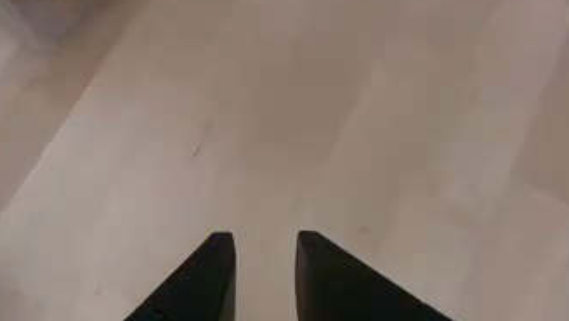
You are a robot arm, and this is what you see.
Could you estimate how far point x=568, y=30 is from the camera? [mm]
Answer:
363 mm
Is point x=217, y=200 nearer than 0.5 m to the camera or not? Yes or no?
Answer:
yes
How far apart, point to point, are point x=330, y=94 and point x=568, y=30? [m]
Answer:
0.154 m
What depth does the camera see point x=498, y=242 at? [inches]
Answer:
12.6 in
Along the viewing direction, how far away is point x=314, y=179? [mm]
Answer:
316 mm
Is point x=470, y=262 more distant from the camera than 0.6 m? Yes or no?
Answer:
no
